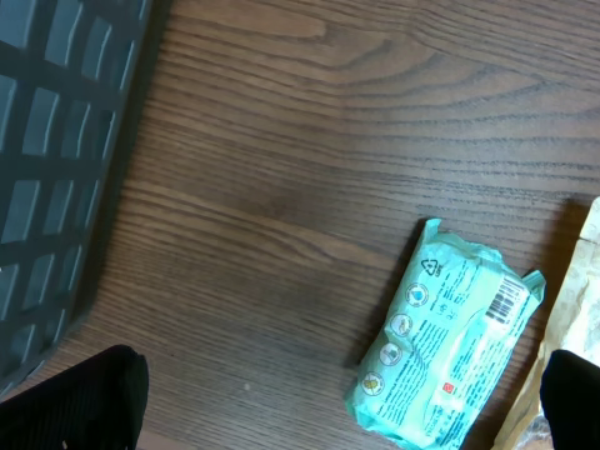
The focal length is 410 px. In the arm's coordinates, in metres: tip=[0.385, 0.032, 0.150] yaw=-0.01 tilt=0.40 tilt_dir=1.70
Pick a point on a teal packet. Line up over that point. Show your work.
Teal packet: at (433, 364)
Spot straight below the gripper: (352, 266)
Gap right in the image ≈ 0.047 m
Gap up in the image ≈ -0.051 m
Image right, in the arm's axes = (cos(yaw), sin(yaw)) = (cos(-0.01), sin(-0.01)) = (1.000, -0.010)
Image up, in the arm's axes = (-sin(yaw), cos(yaw)) = (0.010, 1.000)
Move = gap right × image right + gap up × image up = 0.047 × (1.000, -0.010) + (-0.051) × (0.010, 1.000) = (0.046, -0.051) m
Target = tip + move = (0.385, 0.032) + (0.046, -0.051) = (0.431, -0.019) m
Distance to move = √(0.046² + (-0.051)²) = 0.069 m
Lined up to begin with (within 0.02 m)? 0.069 ≥ 0.02, so no
